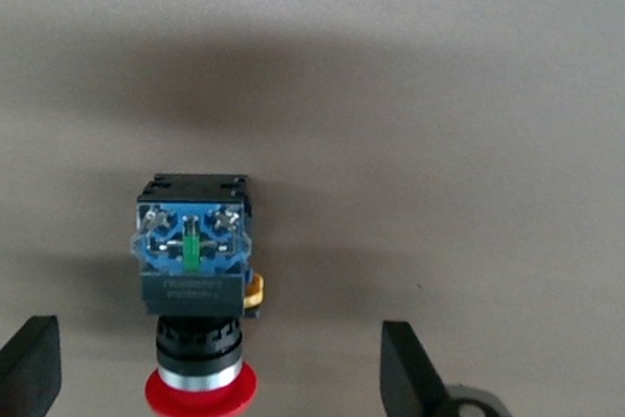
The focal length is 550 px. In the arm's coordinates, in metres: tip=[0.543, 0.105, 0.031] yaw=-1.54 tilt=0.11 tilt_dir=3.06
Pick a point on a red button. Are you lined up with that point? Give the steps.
Red button: pixel (194, 273)
Going straight down, the gripper lands at: (226, 321)
Gap right in the picture ≈ -0.009 m
Gap up in the picture ≈ 0.017 m
Picture right, in the arm's axes = (cos(yaw), sin(yaw)) = (cos(-1.54), sin(-1.54)) = (0.031, -1.000)
Picture up, in the arm's axes = (-sin(yaw), cos(yaw)) = (1.000, 0.031)
Move = gap right · picture right + gap up · picture up = -0.009 · (0.031, -1.000) + 0.017 · (1.000, 0.031) = (0.017, 0.010) m
Target = tip + move = (0.543, 0.105) + (0.017, 0.010) = (0.560, 0.115) m
Distance to move = √(0.017² + 0.010²) = 0.01972 m
Lined up (within 0.02 m)? 0.01972 < 0.02, so yes
